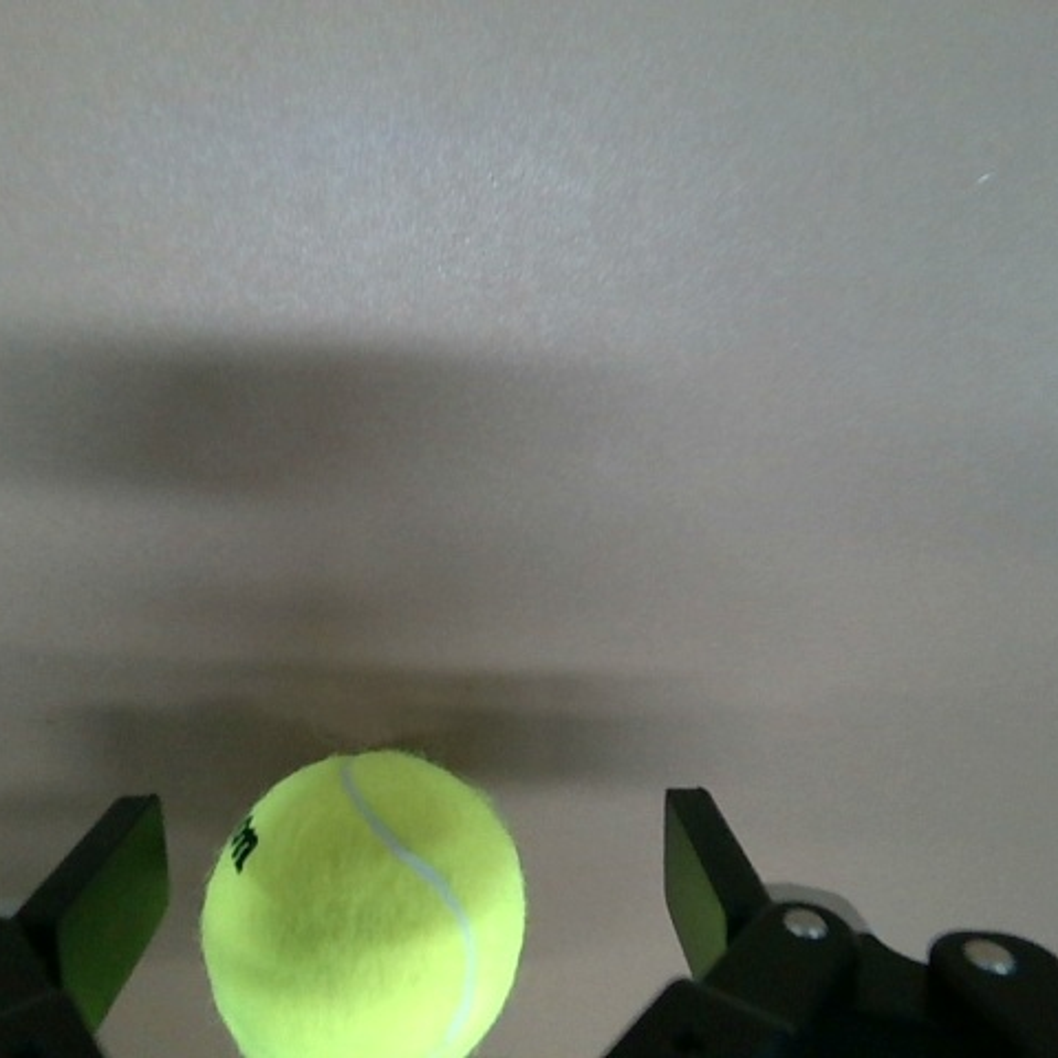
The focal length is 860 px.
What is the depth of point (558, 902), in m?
0.213
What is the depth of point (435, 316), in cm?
17.8
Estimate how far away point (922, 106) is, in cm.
18.0
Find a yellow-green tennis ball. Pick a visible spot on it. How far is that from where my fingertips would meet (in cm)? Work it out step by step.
Where the fingertips would meet: pixel (418, 843), depth ~ 16.4 cm
Yellow-green tennis ball: pixel (364, 893), depth ~ 14.8 cm
Ahead = object depth - fingertip depth = 14.8 - 16.4 = -1.6 cm
Right of the fingertips ~ -0.8 cm
Down from the fingertips ~ 0.3 cm
Distance = sqrt(ahead**2 + right**2 + down**2) = sqrt((-1.6)**2 + (-0.8)**2 + 0.3**2) = 1.8 cm
